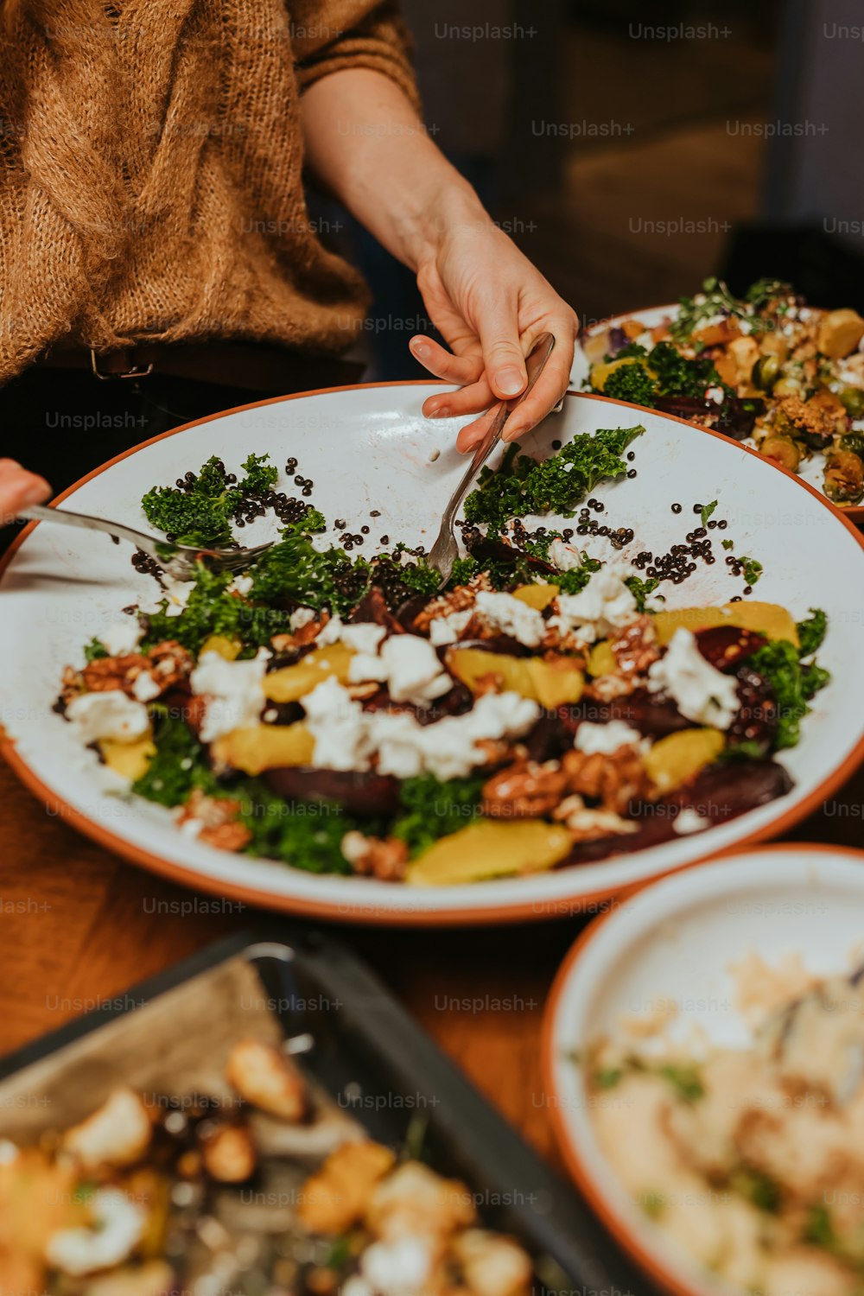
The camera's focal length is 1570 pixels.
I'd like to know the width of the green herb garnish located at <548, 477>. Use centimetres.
5.0

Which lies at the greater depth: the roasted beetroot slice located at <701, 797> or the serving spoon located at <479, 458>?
serving spoon

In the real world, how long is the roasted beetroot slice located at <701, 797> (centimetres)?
10.2

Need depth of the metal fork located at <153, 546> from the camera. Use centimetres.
80.8

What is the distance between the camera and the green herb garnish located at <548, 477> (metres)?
0.882

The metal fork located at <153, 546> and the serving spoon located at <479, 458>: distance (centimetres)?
18.6

